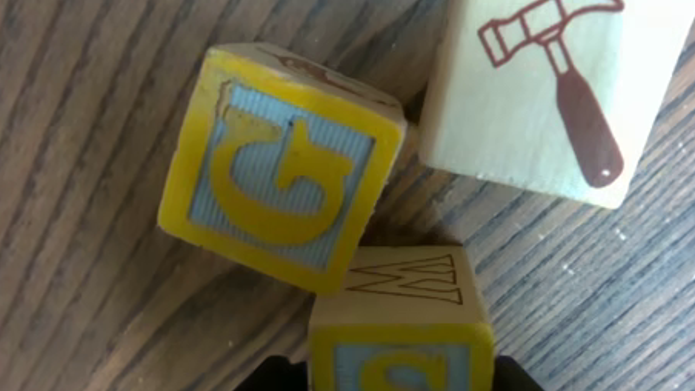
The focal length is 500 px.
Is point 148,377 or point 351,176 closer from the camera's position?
point 351,176

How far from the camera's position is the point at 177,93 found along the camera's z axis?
0.336 feet

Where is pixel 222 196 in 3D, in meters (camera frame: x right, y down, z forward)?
(-0.018, 0.000, 0.075)

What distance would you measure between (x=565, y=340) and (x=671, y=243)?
0.102ft

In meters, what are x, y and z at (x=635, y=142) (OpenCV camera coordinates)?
(0.039, -0.007, 0.066)

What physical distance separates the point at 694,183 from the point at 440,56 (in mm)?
65

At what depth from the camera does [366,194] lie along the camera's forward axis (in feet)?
0.24

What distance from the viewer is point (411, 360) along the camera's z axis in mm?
79

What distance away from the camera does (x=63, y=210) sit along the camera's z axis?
11.3 centimetres

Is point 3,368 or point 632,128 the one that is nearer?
point 632,128

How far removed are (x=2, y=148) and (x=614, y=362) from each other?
0.471ft

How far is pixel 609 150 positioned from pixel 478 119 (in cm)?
1.8

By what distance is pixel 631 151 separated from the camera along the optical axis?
0.217 feet

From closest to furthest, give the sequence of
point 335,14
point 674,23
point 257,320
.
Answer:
point 674,23, point 335,14, point 257,320

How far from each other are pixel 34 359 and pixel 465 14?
12.9 centimetres

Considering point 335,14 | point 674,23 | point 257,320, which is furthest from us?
point 257,320

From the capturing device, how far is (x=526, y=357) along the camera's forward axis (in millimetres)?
112

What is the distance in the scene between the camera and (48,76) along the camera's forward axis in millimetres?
105

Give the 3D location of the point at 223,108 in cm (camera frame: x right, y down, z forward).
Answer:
(-1.7, -1.2, 7.2)

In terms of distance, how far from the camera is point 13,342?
0.13m

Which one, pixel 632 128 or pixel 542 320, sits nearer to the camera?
pixel 632 128

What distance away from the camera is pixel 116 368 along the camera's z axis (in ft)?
0.41
